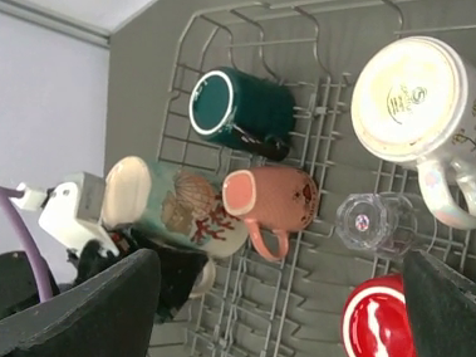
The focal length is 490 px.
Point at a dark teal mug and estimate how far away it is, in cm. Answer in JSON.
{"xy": [240, 111], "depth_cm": 50.9}
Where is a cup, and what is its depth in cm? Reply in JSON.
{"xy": [431, 115], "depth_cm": 31.5}
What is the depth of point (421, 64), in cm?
32.4
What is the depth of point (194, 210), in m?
0.489
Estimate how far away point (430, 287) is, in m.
0.119
